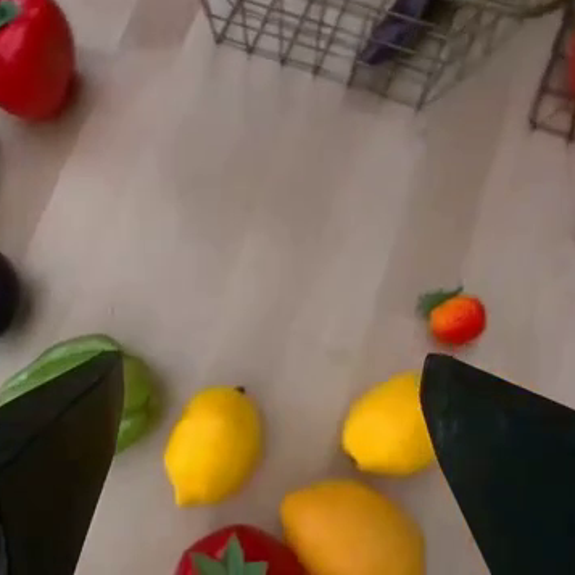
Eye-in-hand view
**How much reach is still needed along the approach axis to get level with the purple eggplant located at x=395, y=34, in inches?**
11.2 in

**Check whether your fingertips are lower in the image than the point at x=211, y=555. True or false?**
false

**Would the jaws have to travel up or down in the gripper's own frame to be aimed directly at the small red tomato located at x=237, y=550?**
down

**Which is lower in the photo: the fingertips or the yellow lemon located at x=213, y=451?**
the yellow lemon located at x=213, y=451

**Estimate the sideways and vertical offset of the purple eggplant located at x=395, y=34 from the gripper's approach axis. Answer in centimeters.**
11.0 cm right, 9.8 cm up

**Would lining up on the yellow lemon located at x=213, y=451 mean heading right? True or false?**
false

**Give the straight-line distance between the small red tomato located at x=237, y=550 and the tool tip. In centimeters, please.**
18.2 cm

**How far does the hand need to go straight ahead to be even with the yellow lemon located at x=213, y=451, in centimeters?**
13.7 cm

